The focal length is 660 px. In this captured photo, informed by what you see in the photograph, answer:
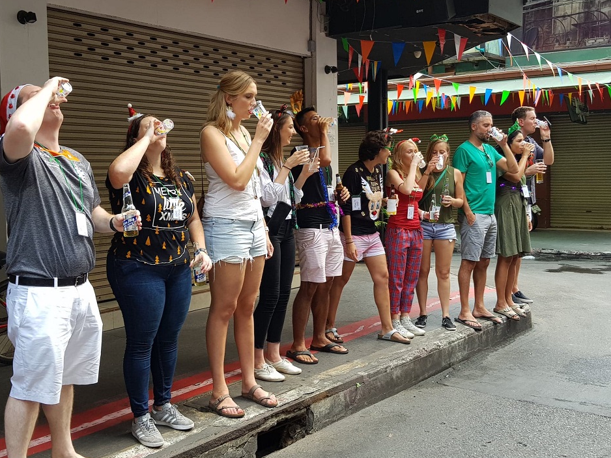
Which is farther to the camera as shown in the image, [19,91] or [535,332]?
[535,332]

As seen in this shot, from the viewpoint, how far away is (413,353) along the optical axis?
5549mm

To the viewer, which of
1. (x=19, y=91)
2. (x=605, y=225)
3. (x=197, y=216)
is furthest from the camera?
(x=605, y=225)

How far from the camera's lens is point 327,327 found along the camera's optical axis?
5.92m

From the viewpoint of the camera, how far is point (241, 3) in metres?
7.94

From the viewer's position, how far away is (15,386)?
297 centimetres

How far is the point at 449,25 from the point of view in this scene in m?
8.59

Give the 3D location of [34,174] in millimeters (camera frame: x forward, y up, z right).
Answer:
(3003, 249, -1226)

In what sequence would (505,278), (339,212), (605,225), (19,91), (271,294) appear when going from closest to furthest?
(19,91), (271,294), (339,212), (505,278), (605,225)

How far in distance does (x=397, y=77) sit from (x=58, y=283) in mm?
10953

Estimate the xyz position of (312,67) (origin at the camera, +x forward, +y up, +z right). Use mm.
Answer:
(9127, 2230, 95)

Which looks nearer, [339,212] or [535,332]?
[339,212]

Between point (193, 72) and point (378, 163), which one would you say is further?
point (193, 72)

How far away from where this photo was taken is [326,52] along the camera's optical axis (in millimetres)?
9289

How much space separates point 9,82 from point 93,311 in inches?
126

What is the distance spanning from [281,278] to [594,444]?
7.68 ft

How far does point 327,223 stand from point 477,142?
87.3 inches

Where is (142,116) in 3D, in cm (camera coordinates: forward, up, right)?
(370, 63, -91)

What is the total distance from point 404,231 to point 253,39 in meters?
3.54

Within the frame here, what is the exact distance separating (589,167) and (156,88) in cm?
1408

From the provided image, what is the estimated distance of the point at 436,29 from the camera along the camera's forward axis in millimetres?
8689

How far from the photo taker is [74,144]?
6.41m

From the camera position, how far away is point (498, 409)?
188 inches
